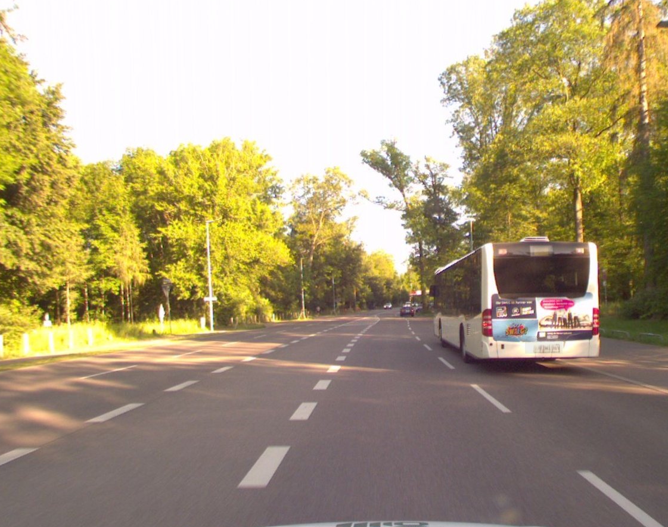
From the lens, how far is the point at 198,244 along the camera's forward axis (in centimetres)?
4964

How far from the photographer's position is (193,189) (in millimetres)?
49150

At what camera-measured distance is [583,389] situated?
9.79m

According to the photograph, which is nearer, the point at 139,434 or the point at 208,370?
the point at 139,434

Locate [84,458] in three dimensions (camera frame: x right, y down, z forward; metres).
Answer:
(-2.55, 2.00, 6.02)

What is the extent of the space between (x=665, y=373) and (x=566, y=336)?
2.43 meters

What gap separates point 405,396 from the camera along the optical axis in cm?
964

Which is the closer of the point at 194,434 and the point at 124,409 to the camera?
the point at 194,434

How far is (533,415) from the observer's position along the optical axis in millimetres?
7647

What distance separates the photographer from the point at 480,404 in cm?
863

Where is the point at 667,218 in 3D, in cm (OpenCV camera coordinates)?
(1663, -217, 2775)

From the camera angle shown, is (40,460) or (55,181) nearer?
(40,460)

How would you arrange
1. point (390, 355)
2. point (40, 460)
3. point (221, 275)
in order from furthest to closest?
point (221, 275), point (390, 355), point (40, 460)

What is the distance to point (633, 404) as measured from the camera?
8.23 meters

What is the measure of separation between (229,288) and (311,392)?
131 feet

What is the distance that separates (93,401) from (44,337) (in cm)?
2071

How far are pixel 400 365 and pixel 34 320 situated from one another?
20921 millimetres

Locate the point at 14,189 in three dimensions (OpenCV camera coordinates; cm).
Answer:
(-1488, -334, 2861)

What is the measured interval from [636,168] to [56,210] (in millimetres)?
29630

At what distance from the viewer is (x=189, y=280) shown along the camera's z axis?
47161mm

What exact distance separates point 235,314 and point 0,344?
3010 centimetres

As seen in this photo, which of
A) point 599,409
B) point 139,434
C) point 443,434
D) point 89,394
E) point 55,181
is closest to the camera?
point 443,434

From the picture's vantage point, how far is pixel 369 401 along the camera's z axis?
29.8 feet
